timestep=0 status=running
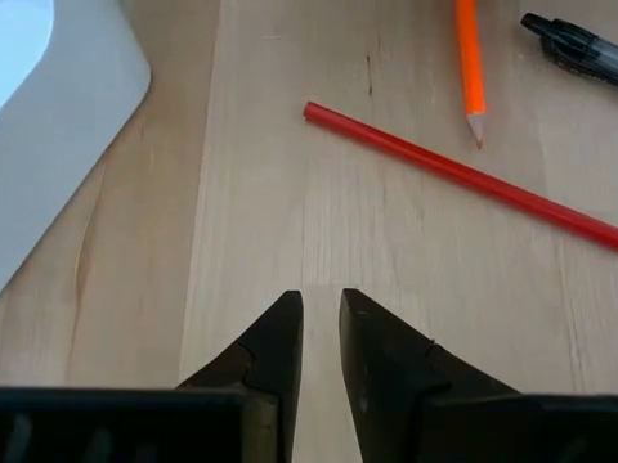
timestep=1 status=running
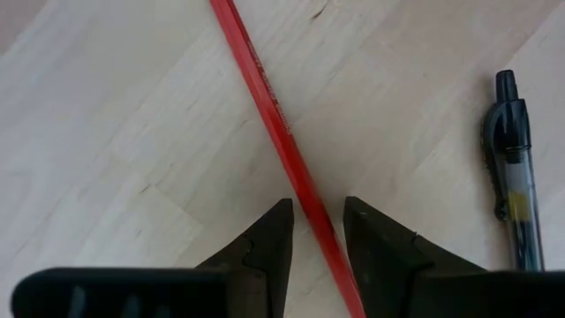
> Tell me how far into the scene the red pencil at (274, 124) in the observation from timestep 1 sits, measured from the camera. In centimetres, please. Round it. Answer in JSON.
{"result_cm": 10}
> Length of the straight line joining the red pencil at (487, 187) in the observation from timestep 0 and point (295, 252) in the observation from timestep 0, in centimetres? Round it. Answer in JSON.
{"result_cm": 8}
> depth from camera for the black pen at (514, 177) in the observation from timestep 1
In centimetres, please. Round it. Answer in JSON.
{"result_cm": 10}
